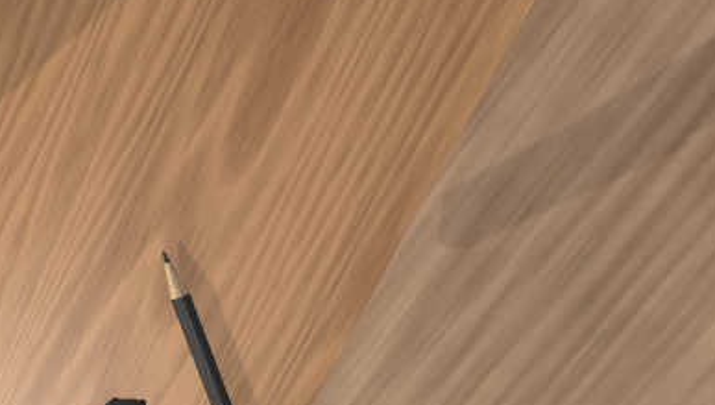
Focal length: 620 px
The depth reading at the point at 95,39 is 8.7 inches.
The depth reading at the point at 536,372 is 8.5 inches.
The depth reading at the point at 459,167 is 8.5 inches.
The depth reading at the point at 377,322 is 8.6 inches.
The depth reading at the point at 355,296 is 8.6 inches.
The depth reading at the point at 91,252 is 8.8 inches.
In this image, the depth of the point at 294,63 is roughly 8.6 inches.
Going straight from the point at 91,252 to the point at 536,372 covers 6.6 inches.
